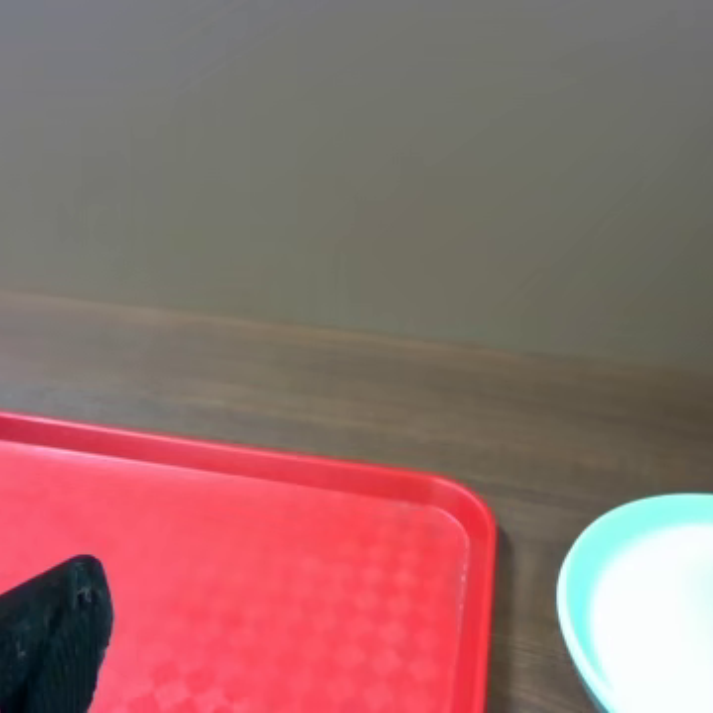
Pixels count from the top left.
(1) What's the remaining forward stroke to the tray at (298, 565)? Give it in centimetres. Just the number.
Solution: 20.0
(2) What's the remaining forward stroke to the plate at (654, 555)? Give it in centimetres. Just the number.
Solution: 21.1
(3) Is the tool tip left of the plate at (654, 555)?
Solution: yes
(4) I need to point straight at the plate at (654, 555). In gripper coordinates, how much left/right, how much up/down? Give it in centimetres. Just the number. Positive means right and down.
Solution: [13.2, 18.3]
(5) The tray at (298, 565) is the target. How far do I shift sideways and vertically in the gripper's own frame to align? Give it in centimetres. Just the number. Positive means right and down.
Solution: [-6.7, 18.0]
